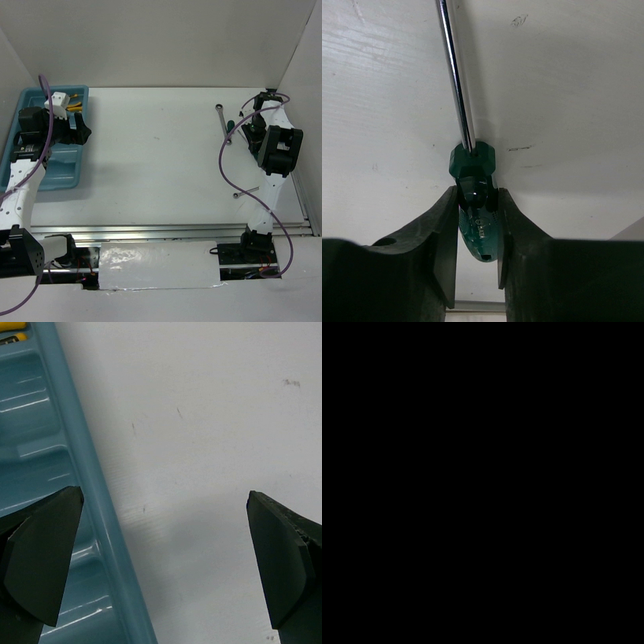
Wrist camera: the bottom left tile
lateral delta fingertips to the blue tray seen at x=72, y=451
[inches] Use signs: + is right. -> -3.7
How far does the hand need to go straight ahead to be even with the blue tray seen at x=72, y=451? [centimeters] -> 11.6
